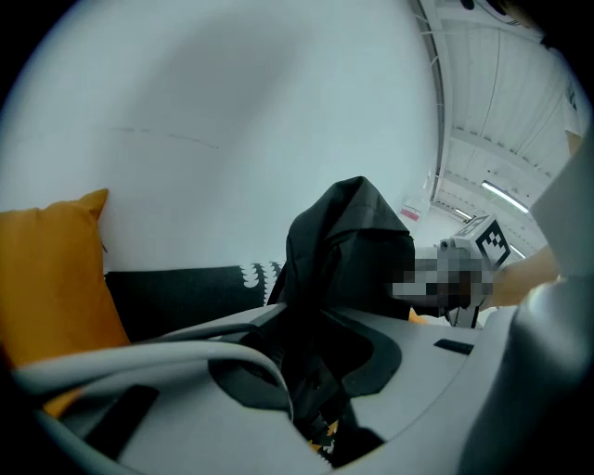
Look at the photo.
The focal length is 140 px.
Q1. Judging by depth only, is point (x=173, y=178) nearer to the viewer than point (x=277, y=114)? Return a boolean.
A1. True

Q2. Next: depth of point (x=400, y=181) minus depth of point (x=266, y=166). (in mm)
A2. 601 mm

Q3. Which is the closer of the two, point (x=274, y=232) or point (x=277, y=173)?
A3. Point (x=277, y=173)

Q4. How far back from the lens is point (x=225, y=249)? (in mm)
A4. 350 mm

